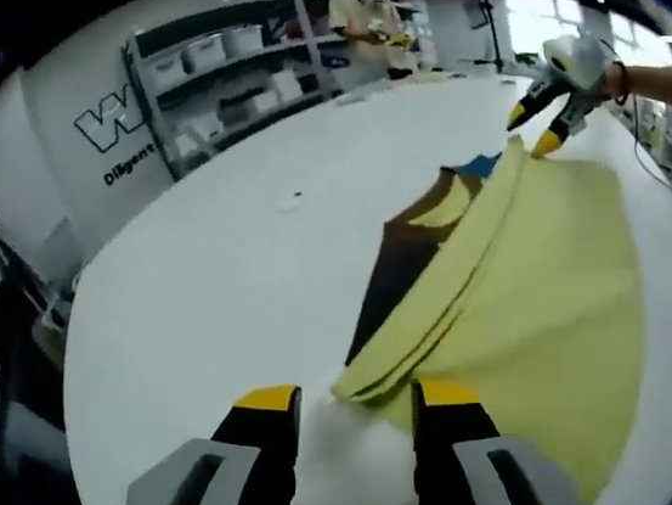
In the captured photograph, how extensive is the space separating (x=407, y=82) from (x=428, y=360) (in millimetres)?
1355

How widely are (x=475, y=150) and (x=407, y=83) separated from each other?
3.261 ft

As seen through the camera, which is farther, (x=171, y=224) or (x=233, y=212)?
(x=171, y=224)

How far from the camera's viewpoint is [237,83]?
209.8cm

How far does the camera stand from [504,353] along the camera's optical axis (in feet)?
0.36

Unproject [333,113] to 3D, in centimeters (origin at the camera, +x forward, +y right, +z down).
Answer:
(71.2, -1.2, -42.5)

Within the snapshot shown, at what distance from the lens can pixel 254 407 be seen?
0.08 m

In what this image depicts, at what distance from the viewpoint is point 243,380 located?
0.15 meters

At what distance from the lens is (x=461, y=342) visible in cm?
12.5

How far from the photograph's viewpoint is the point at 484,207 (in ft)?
0.65

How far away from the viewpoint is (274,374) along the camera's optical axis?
15.1 cm

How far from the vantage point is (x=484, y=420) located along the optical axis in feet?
0.20

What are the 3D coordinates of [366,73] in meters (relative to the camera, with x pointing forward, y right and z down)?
(1.160, 0.152, -0.979)

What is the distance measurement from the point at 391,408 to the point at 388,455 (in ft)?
0.09

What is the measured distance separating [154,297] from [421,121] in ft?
1.80

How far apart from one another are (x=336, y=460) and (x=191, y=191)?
1.981 feet

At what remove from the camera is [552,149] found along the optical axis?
0.22 m

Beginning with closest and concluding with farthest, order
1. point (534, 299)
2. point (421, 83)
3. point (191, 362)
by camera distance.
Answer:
1. point (534, 299)
2. point (191, 362)
3. point (421, 83)

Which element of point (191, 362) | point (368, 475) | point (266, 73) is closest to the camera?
point (368, 475)

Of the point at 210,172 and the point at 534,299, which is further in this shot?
the point at 210,172

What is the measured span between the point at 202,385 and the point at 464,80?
1385 mm

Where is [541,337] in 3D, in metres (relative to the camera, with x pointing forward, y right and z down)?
(0.105, 0.115, 0.046)

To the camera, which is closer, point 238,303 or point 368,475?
point 368,475
